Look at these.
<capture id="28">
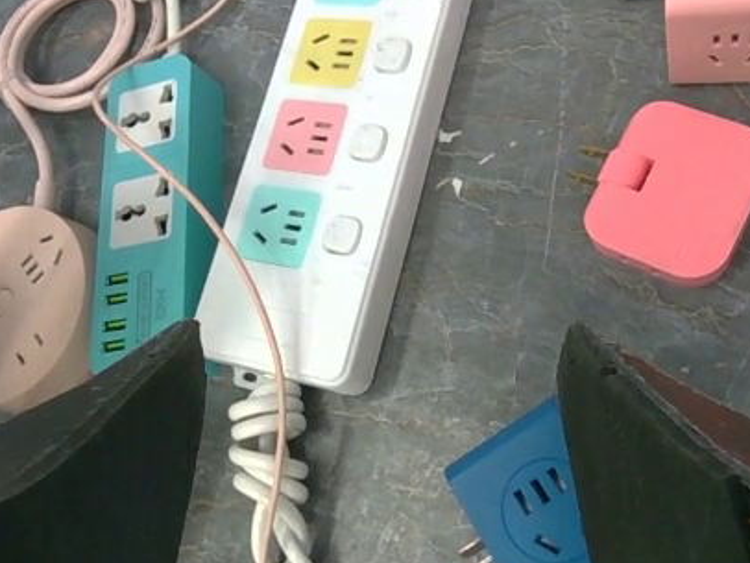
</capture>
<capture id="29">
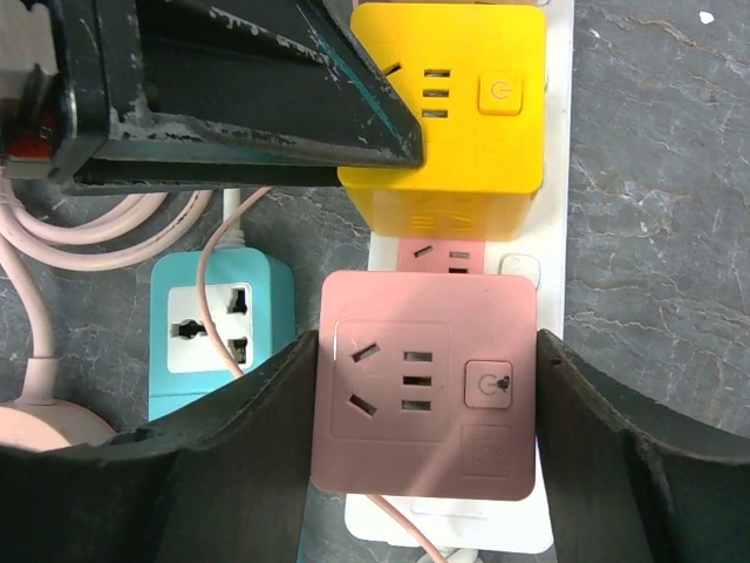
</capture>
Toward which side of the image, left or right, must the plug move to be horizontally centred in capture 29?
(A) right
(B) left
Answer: A
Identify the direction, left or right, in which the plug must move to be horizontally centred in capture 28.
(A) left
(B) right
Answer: A
